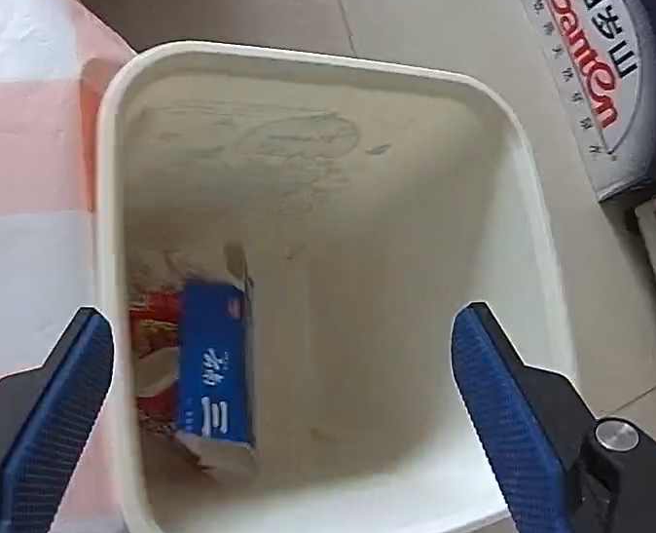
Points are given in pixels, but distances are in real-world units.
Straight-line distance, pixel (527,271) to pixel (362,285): 17.1 centimeters.
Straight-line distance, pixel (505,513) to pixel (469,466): 7.6 centimeters.
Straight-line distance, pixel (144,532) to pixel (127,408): 4.5 centimeters.
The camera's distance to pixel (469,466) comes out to 32.9 centimeters.
